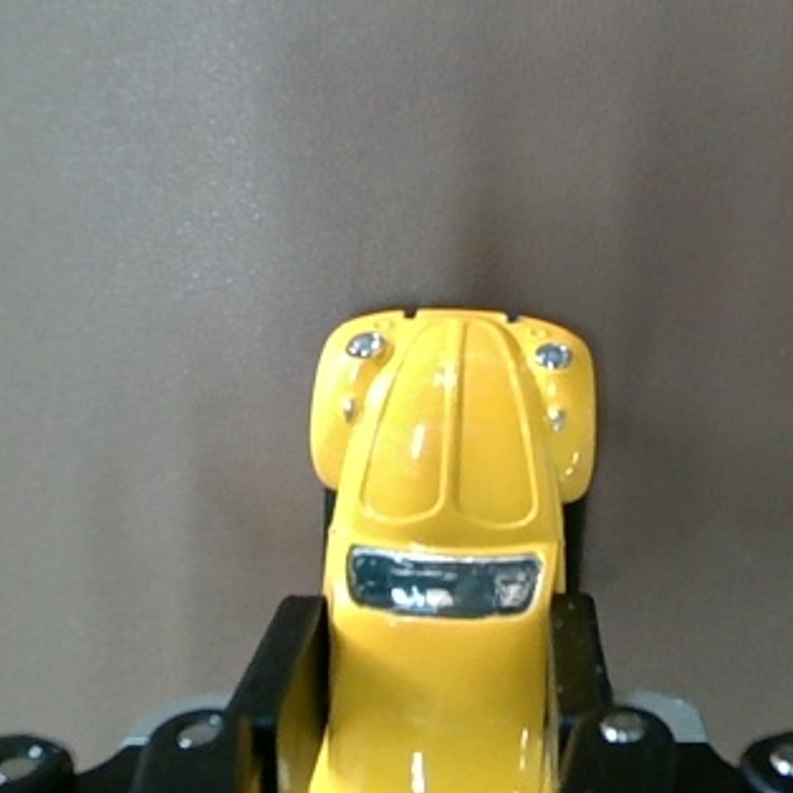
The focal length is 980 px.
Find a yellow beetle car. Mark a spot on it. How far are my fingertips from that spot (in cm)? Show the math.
Where the fingertips would meet: at (433, 648), depth ≈ 16.4 cm
Yellow beetle car: at (450, 425), depth ≈ 15.2 cm
Ahead = object depth - fingertip depth = 15.2 - 16.4 = -1.2 cm
Right of the fingertips ≈ 0.3 cm
Down from the fingertips ≈ -3.9 cm
Total distance = sqrt(ahead^2 + right^2 + down^2) = sqrt((-1.2)^2 + 0.3^2 + (-3.9)^2) = 4.1 cm
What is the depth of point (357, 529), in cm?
14.7
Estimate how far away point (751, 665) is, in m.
0.19
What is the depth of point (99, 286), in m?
0.17
